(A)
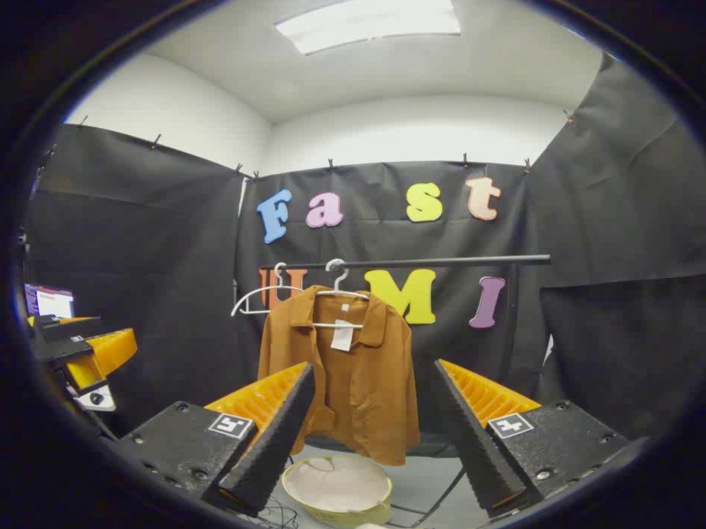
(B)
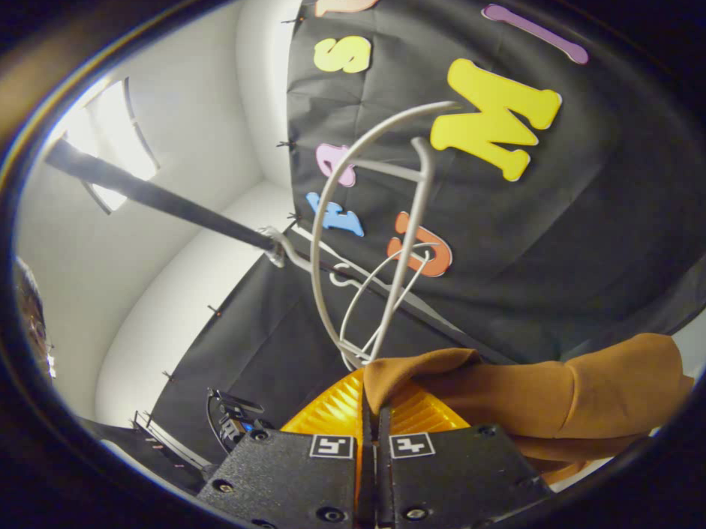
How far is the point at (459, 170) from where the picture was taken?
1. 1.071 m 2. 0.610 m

2. 0.610 m

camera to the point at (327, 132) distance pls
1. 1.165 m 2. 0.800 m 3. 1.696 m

2. 0.800 m

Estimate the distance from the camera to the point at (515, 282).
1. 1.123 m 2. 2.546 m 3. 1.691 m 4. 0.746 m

4. 0.746 m

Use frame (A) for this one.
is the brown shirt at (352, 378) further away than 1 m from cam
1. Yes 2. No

2. No

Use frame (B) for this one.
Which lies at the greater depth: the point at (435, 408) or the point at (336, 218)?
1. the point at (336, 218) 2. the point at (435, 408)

1. the point at (336, 218)

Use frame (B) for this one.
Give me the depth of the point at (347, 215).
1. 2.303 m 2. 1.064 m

2. 1.064 m

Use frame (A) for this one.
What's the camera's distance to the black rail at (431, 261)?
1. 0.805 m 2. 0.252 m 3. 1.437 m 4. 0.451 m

4. 0.451 m

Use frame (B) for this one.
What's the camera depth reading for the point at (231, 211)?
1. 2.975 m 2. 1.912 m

2. 1.912 m

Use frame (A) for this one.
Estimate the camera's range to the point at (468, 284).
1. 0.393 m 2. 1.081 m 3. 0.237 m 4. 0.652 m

2. 1.081 m

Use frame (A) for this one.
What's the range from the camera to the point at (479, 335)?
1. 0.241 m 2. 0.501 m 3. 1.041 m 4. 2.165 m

3. 1.041 m

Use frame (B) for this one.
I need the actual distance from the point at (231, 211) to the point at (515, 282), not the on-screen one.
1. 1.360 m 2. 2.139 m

2. 2.139 m

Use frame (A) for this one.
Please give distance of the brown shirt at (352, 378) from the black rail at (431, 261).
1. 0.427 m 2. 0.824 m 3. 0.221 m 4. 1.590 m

1. 0.427 m

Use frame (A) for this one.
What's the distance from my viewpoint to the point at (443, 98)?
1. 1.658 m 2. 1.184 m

1. 1.658 m

